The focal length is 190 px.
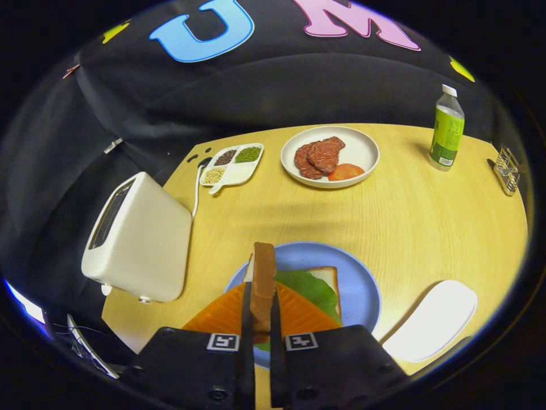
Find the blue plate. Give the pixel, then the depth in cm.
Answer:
(358, 285), 19.3 cm

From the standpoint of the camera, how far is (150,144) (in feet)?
2.289

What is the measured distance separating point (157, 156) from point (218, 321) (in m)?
0.936

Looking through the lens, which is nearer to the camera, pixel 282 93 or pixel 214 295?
pixel 214 295

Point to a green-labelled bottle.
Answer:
[447,130]

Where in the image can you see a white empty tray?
(431, 320)

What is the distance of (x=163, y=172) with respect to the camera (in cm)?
81.3

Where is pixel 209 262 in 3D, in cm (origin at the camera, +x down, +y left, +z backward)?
(11.0, 10.7, -28.6)

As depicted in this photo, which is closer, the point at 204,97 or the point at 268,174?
the point at 268,174

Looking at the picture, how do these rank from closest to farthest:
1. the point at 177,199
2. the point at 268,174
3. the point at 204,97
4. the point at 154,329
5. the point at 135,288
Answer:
1. the point at 135,288
2. the point at 154,329
3. the point at 268,174
4. the point at 177,199
5. the point at 204,97

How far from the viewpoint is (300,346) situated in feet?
0.181

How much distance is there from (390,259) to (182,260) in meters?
0.321

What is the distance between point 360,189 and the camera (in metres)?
0.302

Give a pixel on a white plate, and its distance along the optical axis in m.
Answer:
(360, 150), 0.356 m

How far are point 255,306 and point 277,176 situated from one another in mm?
321

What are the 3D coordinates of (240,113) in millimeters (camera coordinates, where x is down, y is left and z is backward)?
(-342, 99, -530)

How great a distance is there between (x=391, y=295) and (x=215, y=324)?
0.216 meters

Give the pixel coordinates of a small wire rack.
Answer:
[507,171]

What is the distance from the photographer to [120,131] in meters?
0.589

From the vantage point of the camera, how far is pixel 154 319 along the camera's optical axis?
0.225 metres

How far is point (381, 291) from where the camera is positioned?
18.4 cm

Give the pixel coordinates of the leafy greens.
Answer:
(312, 289)

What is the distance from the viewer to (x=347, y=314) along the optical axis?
0.173 metres
